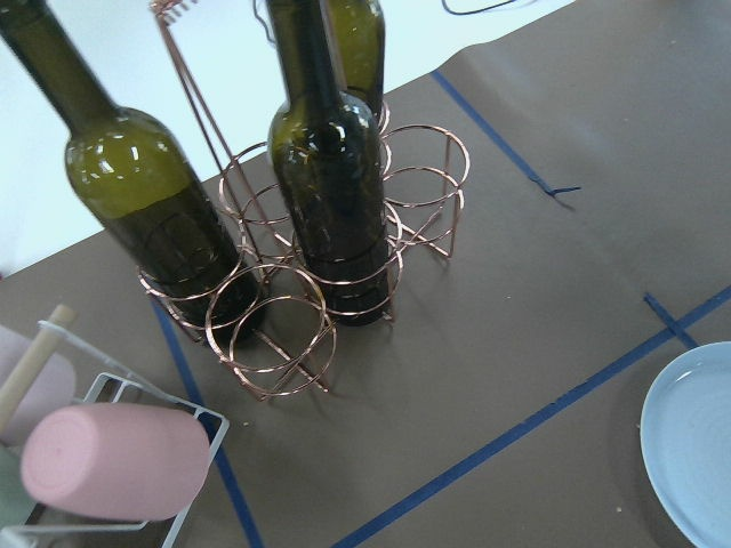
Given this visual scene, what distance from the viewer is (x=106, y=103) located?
308mm

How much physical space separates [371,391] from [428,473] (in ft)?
0.27

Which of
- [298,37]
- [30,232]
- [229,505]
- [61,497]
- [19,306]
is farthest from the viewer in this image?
[30,232]

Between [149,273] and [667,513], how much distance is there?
1.426 feet

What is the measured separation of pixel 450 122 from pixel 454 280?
202 millimetres

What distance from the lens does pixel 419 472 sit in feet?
1.43

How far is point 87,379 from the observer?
0.49 metres

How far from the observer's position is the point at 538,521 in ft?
1.35

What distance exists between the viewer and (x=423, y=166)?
0.58 meters

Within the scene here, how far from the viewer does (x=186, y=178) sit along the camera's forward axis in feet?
1.18

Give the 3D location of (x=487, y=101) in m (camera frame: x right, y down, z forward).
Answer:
(0.140, -0.205, 0.617)

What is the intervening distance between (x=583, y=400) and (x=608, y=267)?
0.443ft

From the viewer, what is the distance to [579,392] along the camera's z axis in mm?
455

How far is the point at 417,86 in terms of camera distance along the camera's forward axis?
0.64 m

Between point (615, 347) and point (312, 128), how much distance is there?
337mm

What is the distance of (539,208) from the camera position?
0.54 metres

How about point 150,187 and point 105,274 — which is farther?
point 105,274

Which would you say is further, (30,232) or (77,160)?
(30,232)

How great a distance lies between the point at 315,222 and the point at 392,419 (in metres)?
0.20

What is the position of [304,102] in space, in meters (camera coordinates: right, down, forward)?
(-0.034, -0.096, 0.293)

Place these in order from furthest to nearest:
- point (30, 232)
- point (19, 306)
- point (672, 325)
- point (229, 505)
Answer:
point (30, 232) > point (19, 306) > point (672, 325) > point (229, 505)

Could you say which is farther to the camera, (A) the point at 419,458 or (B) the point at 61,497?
(A) the point at 419,458

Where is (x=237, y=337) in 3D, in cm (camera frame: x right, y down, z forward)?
(-11.8, 5.5, 48.8)
